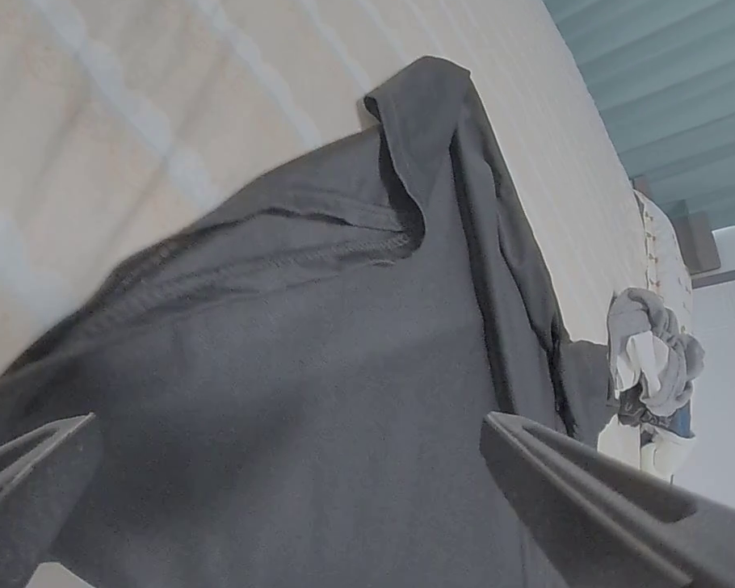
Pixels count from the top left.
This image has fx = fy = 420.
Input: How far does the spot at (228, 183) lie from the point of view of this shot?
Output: 0.172 m
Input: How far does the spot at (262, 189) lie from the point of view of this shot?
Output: 0.180 m
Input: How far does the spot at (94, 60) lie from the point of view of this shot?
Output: 0.127 m
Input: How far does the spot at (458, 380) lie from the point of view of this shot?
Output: 0.281 m
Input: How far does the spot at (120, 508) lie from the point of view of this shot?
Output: 0.123 m
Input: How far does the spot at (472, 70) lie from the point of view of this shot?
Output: 0.408 m
